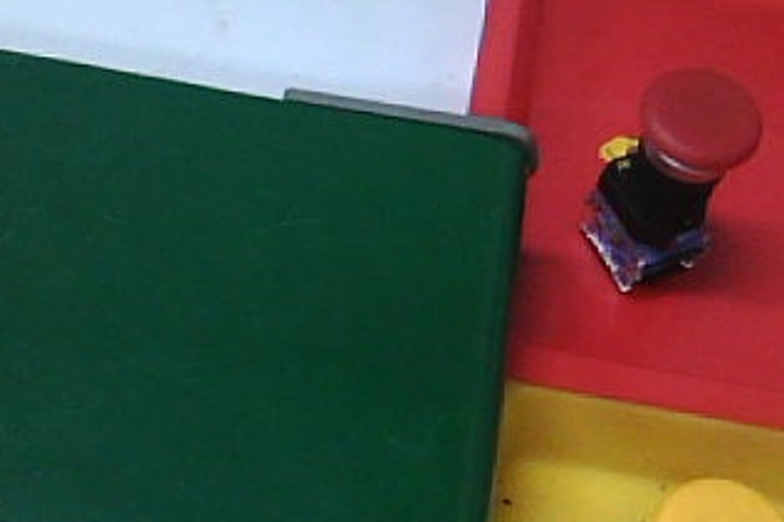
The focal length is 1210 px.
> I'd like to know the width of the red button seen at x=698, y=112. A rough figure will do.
36 mm
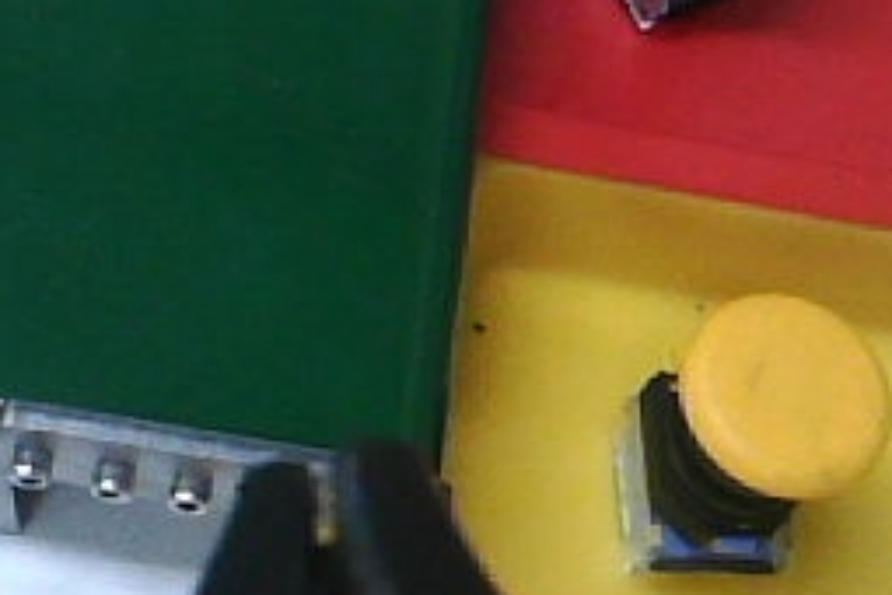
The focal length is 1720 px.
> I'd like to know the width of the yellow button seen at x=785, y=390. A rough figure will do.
38 mm
